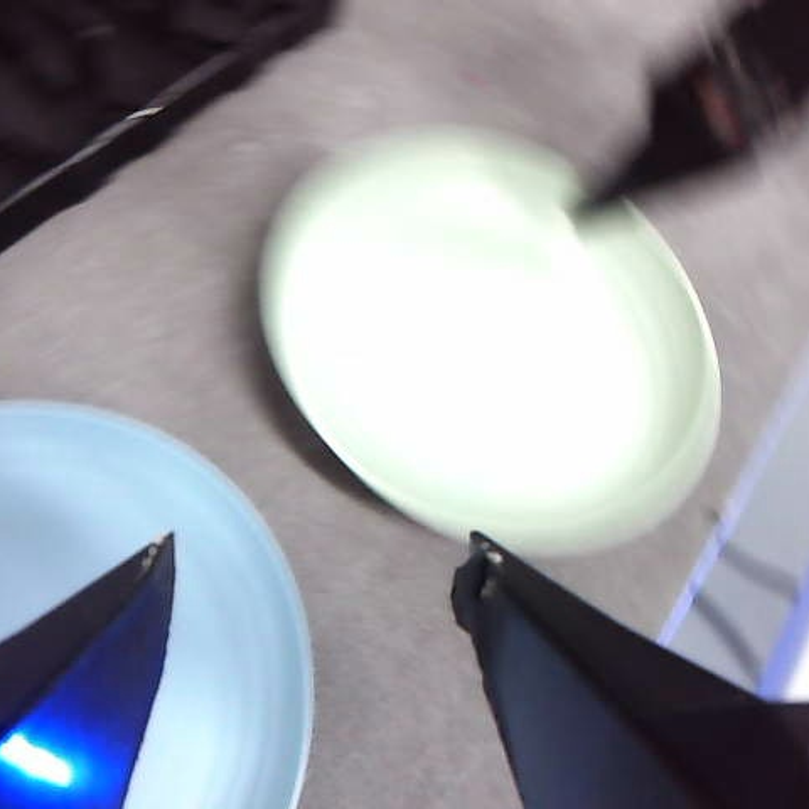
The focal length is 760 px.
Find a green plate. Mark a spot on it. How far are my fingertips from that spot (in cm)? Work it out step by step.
Where the fingertips would meet: pixel (320, 560), depth ≈ 13.3 cm
Green plate: pixel (504, 363), depth ≈ 36.1 cm
Ahead = object depth - fingertip depth = 36.1 - 13.3 = 22.8 cm
Right of the fingertips ≈ 8.7 cm
Down from the fingertips ≈ -4.7 cm
Total distance = √(ahead² + right² + down²) = √(22.8² + 8.7² + (-4.7)²) = 24.9 cm
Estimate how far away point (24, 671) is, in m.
0.085
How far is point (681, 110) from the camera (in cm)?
32.4
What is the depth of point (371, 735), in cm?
27.7
